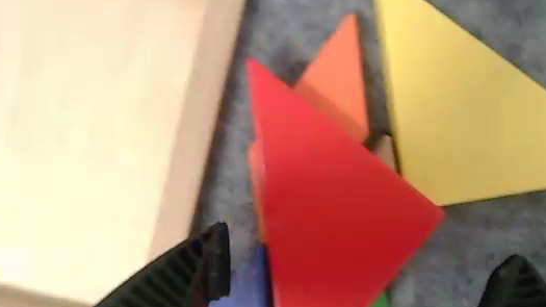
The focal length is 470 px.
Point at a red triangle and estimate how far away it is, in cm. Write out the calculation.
Pixel: (346, 221)
Edge pixels: (266, 229), (439, 209)
Apparent size = sqrt((439 - 266)^2 + (229 - 209)^2) = 174 px
Physical size ≈ 4.7 cm
Depth = focal length * physical size / apparent size = 470 * 4.7 / 174 = 12.7 cm
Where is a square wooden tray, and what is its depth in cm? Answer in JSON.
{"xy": [78, 39], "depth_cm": 14.6}
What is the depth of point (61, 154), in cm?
15.0
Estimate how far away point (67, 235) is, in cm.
15.3
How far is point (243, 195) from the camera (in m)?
0.150
